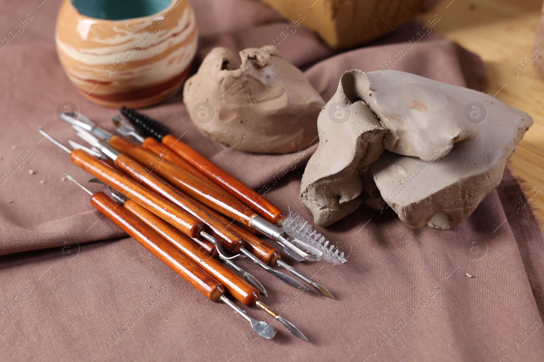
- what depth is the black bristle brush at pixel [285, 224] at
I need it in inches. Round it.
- 12 in
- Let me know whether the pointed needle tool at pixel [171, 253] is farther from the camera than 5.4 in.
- yes
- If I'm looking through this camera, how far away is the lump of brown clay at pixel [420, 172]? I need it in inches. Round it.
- 11 in
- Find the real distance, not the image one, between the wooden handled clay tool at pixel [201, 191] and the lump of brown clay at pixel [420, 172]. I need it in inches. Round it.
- 4 in
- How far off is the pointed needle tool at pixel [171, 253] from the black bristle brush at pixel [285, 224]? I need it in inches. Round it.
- 2 in
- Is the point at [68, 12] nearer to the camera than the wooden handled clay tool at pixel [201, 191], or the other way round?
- the wooden handled clay tool at pixel [201, 191]
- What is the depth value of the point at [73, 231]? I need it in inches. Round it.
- 12 in
